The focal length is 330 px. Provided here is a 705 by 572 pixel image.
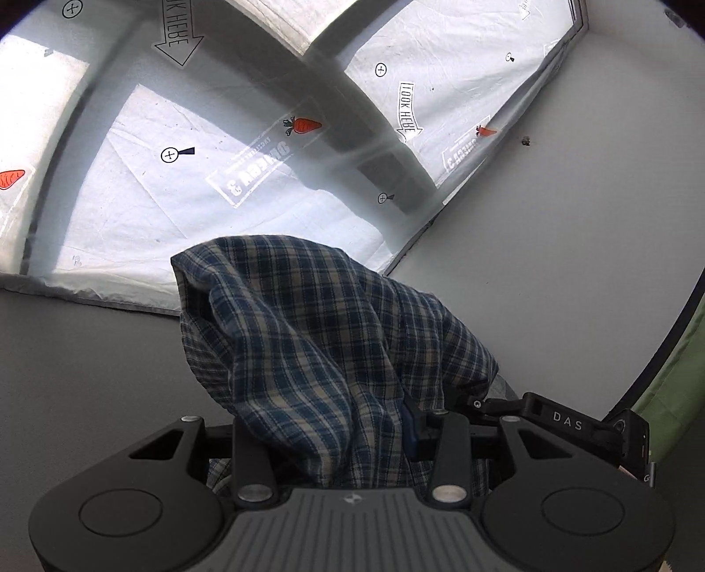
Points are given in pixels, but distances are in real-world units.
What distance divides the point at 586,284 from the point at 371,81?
639 mm

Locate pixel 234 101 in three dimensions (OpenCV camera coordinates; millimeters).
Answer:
(-154, -291, 348)

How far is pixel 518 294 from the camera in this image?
722 mm

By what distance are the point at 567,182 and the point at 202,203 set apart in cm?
83.6

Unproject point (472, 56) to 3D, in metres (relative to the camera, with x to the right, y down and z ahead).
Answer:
(0.272, -0.587, 0.516)

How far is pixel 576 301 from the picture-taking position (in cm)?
64.1

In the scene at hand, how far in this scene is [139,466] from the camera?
6.1 centimetres

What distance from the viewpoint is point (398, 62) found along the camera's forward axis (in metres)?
0.449

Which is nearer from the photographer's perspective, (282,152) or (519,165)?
(282,152)

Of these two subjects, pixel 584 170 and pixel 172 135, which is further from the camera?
pixel 584 170

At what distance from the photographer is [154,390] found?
42.4cm

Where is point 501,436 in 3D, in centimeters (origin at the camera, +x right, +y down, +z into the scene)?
(4.4, 3.4, 8.4)

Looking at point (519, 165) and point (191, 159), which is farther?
point (519, 165)

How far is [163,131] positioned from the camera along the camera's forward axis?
31.5 cm

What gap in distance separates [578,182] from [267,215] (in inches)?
29.94

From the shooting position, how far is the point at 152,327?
1.712ft

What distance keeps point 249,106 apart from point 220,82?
5.8 cm

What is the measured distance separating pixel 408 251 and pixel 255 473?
85.7cm

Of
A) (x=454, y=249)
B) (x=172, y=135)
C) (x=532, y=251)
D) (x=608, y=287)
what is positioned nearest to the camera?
(x=172, y=135)

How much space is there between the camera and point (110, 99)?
0.774ft

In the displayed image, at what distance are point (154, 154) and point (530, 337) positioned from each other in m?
0.814

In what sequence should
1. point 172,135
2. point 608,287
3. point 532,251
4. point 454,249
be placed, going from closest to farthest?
1. point 172,135
2. point 608,287
3. point 532,251
4. point 454,249

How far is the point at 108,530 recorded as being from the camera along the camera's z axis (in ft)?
0.129
